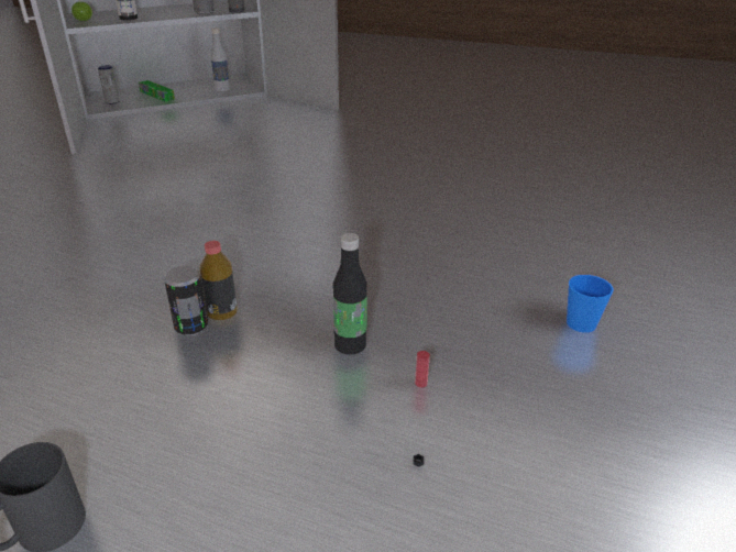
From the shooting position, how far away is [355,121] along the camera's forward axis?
7.189 feet

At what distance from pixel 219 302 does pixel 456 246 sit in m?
0.579

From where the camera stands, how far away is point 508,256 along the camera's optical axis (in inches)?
56.26

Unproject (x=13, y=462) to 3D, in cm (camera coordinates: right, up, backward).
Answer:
(-46.8, -24.7, -79.3)

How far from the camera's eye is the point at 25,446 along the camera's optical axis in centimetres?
79.7

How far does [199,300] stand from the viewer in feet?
3.763

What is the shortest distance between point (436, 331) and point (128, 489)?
1.998 ft

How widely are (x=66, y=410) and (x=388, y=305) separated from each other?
0.626 m

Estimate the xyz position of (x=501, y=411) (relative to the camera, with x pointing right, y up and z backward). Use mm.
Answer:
(217, -222, -1021)

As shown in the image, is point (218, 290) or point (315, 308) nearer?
point (218, 290)

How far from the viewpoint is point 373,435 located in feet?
3.190

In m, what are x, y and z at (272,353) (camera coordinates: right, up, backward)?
(-0.177, -0.143, -1.134)

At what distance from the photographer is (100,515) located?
2.759ft

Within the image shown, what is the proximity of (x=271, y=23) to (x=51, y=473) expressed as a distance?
6.143 ft

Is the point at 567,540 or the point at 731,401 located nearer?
the point at 567,540

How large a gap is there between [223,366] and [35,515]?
1.328 feet

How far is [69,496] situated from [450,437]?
1.811 feet

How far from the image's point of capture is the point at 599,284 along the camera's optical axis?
1199mm

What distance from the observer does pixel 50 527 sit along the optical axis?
774 millimetres

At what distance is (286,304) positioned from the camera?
1.264 metres

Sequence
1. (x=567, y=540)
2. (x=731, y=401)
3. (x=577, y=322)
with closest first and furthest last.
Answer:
(x=567, y=540)
(x=731, y=401)
(x=577, y=322)

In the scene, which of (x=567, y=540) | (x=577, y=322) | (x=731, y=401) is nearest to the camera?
(x=567, y=540)

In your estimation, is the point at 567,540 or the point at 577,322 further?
the point at 577,322
